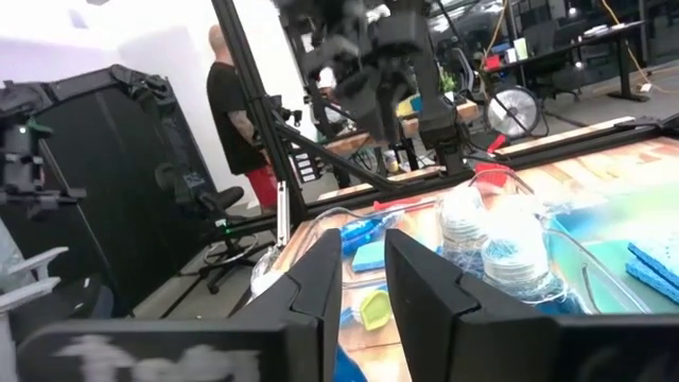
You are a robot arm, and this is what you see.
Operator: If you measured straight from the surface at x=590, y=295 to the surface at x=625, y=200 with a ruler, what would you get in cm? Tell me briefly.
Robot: 22.2 cm or so.
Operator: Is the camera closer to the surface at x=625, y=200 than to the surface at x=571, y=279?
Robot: no
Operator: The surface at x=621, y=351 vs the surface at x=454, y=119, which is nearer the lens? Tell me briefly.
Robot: I'd say the surface at x=621, y=351.
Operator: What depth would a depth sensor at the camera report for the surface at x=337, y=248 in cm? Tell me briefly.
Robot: 9.1 cm, roughly.
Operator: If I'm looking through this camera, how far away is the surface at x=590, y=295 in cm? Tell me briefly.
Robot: Looks like 32.7 cm.
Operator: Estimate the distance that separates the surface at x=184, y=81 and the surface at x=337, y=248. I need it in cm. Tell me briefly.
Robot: Looks like 405.5 cm.
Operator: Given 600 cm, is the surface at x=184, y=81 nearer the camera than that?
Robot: yes
